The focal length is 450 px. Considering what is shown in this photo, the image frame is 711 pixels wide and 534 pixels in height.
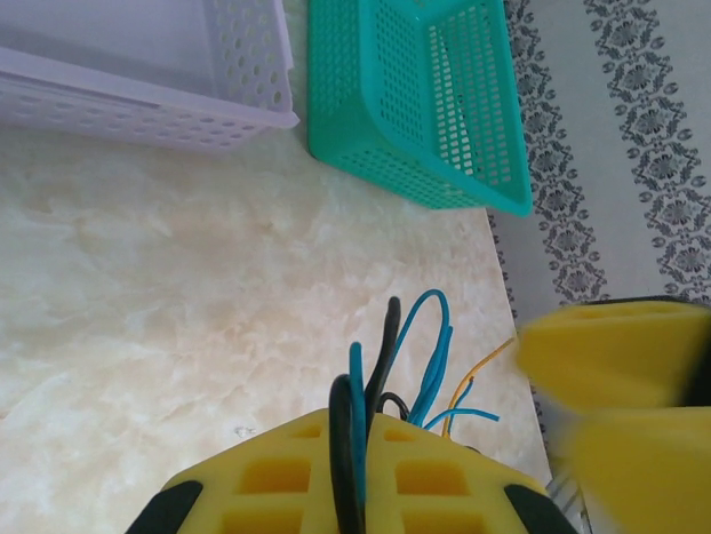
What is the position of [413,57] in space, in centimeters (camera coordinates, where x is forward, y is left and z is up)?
(57.6, -7.4, 26.7)

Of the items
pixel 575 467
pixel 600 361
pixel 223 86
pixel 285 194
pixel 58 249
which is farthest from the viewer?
pixel 285 194

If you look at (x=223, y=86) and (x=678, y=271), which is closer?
(x=223, y=86)

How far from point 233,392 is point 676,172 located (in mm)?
574

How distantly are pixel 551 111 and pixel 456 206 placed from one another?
10.81 inches

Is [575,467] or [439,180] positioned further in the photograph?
[439,180]

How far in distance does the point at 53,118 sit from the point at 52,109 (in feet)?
0.05

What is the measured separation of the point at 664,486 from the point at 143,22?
1.243 ft

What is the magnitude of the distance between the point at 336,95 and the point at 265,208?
0.11 m

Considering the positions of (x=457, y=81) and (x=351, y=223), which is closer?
(x=351, y=223)

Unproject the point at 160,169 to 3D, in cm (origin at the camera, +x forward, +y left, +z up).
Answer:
(30.4, 13.3, 6.6)

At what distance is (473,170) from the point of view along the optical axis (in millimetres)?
521

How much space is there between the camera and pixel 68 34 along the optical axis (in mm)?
277

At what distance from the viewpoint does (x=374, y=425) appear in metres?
0.08

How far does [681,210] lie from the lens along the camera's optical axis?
55.2 centimetres

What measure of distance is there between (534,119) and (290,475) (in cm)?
69.6

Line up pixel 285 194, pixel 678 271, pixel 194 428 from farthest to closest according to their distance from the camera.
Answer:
pixel 678 271 → pixel 285 194 → pixel 194 428

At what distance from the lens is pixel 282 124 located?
0.916 feet

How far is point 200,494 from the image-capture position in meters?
0.06

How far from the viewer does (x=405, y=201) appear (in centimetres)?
50.0

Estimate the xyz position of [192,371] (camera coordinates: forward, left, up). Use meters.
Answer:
(0.288, 0.106, -0.067)

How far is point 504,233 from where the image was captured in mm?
705

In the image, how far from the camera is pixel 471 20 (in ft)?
1.87
